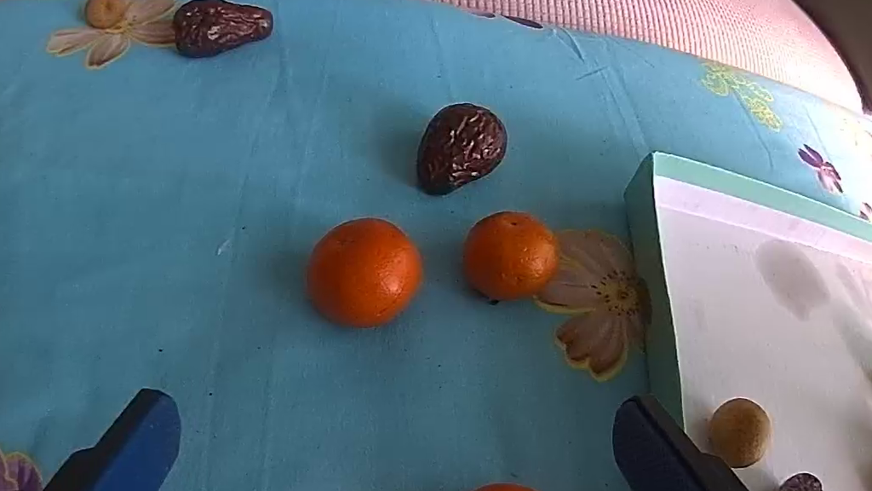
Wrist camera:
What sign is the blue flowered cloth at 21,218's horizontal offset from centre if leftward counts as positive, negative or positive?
Positive
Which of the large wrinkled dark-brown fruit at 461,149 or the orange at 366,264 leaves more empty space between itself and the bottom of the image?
The large wrinkled dark-brown fruit
